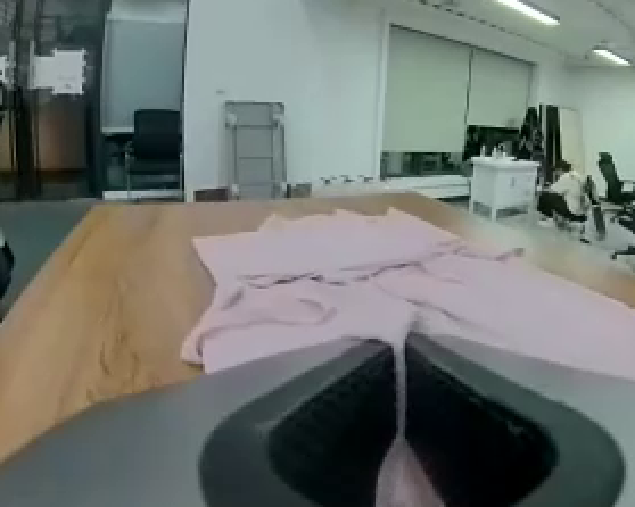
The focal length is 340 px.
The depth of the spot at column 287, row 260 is 60 cm.
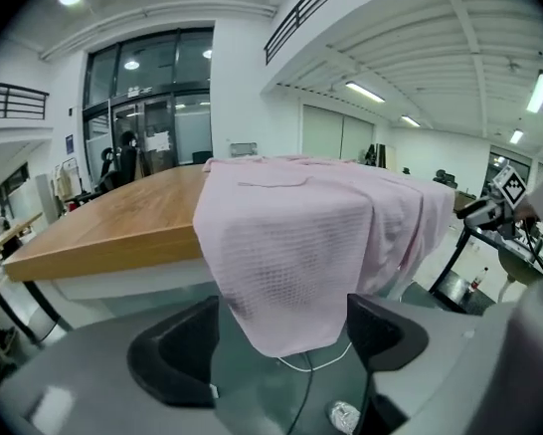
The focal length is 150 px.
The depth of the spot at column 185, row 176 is 33 cm.
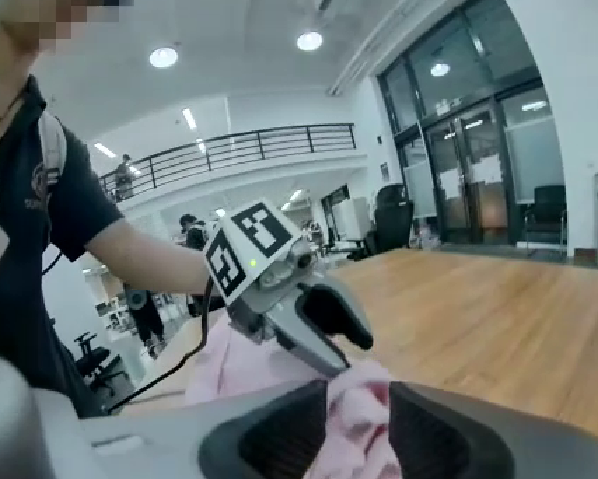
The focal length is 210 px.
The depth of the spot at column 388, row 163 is 476 cm.
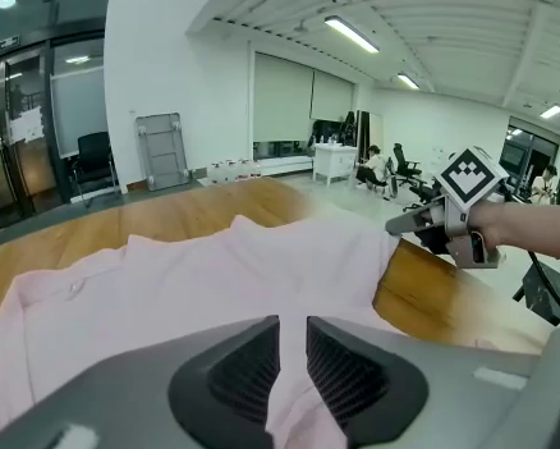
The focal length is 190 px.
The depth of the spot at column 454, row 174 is 20 cm.
